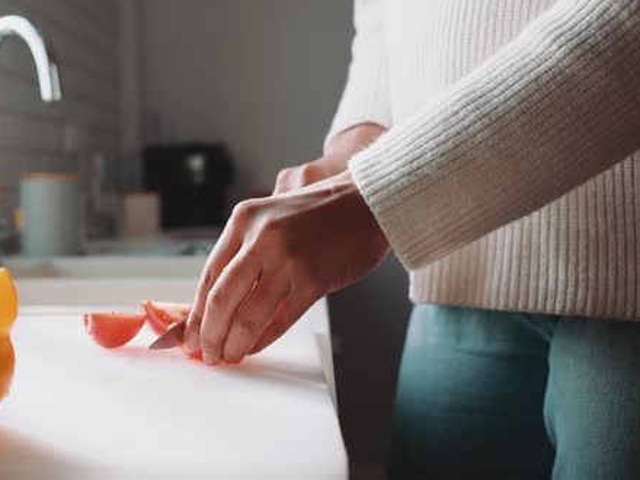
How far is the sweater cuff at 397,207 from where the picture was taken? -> The sweater cuff at 397,207 sits about 1010 millimetres away.
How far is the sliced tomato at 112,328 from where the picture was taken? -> The sliced tomato at 112,328 sits about 1071 millimetres away.
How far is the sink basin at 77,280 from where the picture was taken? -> The sink basin at 77,280 sits about 1606 millimetres away.
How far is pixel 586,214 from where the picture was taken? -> Pixel 586,214 sits about 1147 millimetres away.
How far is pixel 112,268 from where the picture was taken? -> Pixel 112,268 sits about 1935 millimetres away.
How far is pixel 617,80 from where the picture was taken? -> Pixel 617,80 sits about 979 millimetres away.
